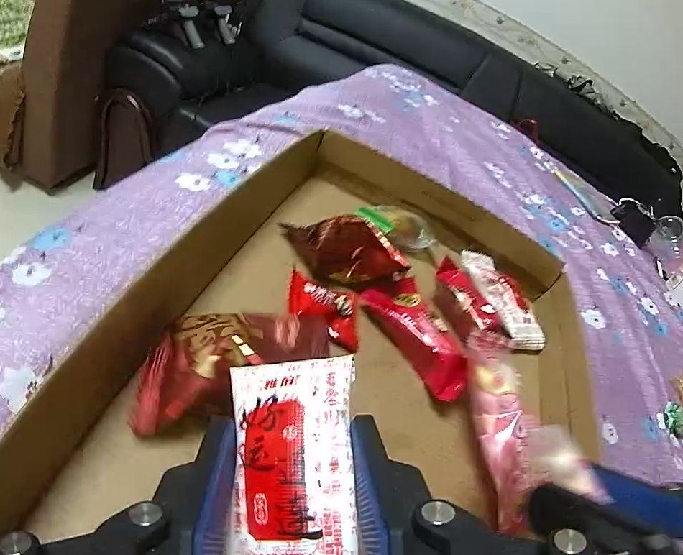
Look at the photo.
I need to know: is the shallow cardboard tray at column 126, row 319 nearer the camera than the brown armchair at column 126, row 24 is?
yep
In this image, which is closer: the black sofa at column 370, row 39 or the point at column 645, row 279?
the point at column 645, row 279
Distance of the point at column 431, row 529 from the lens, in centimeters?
7.1 cm
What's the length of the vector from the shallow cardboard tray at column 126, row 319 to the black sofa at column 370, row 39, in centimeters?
153.0 cm
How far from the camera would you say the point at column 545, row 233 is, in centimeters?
43.3 cm
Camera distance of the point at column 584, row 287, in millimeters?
377 mm
